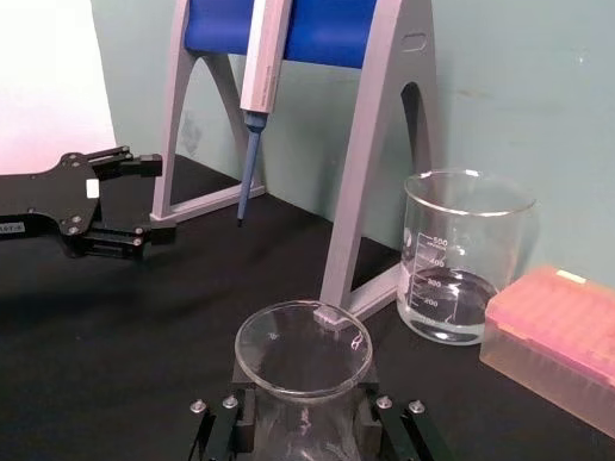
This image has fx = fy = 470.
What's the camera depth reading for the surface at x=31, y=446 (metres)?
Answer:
approx. 0.283 meters
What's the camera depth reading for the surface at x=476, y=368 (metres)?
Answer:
approx. 0.355 meters
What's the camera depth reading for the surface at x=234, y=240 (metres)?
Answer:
approx. 0.535 meters
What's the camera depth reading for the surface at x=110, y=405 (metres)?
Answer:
approx. 0.313 meters
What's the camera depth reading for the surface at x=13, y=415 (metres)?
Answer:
approx. 0.303 meters
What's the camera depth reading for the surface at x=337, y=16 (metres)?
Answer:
approx. 0.354 meters
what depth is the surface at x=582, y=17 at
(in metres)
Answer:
approx. 0.325 meters
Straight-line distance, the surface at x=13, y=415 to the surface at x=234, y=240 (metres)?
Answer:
approx. 0.281 meters
